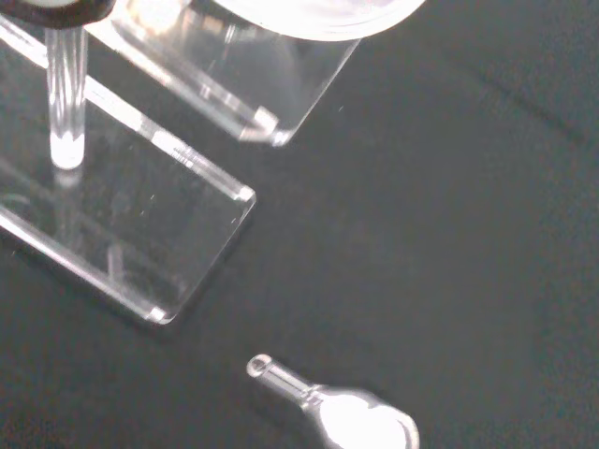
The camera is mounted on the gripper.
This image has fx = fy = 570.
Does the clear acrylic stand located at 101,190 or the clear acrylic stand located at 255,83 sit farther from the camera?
the clear acrylic stand located at 255,83
